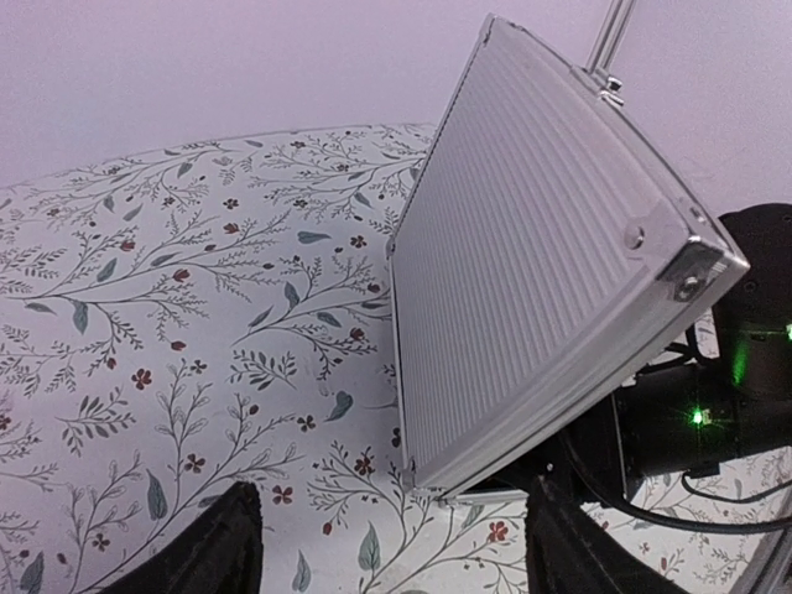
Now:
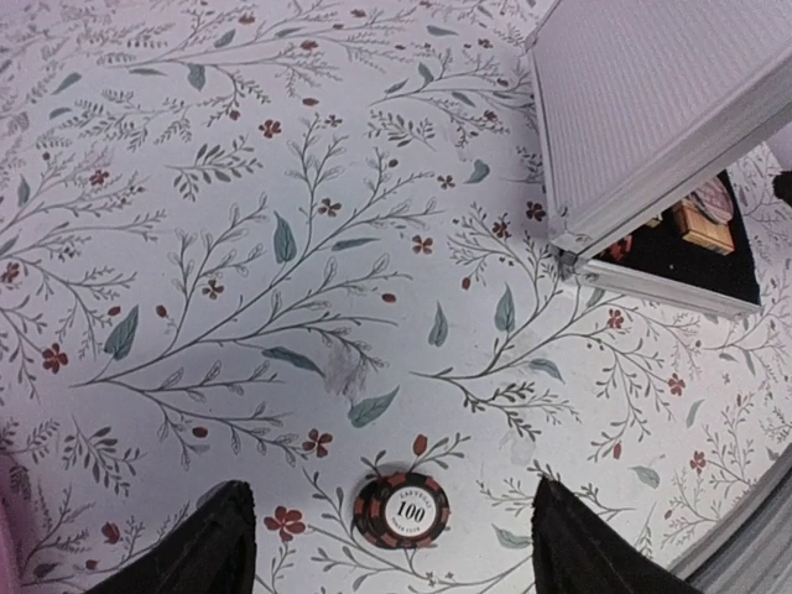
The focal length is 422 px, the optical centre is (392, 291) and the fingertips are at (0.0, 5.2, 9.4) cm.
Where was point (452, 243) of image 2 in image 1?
[312, 489]
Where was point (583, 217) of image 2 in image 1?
[427, 477]
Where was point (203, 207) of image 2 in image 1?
[87, 462]
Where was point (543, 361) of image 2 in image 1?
[414, 592]
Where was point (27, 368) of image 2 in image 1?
out of view
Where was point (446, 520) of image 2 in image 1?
out of view
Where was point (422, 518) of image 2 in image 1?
out of view
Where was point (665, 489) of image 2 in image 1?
out of view
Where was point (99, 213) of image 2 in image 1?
[5, 459]
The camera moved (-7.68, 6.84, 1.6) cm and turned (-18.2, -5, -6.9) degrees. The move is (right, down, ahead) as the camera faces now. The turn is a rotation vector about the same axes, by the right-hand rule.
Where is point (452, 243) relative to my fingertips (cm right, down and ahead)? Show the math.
Match in image 1: (312, 489)
Lens distortion: too large to triangulate
Estimated depth ≈ 26.5 cm
Right of the camera = (x - centre x) · depth / focal length = (452 - 392) · 26.5 / 422 = 3.8 cm
Down from the camera = (y - centre y) · depth / focal length = (243 - 291) · 26.5 / 422 = -3.0 cm
Offset = (right, down, depth) - fingertips = (3.8, -3.0, 26.5) - (0.0, 5.2, 9.4) = (3.8, -8.2, 17.1) cm
Between the fingers? no
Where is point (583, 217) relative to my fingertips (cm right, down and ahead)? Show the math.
Match in image 1: (427, 477)
Lens distortion: too large to triangulate
Estimated depth ≈ 20.7 cm
Right of the camera ≈ 10.2 cm
Down from the camera ≈ -4.0 cm
Offset = (right, down, depth) - fingertips = (10.2, -4.0, 20.7) - (0.0, 5.2, 9.4) = (10.2, -9.2, 11.3) cm
Between the fingers? no
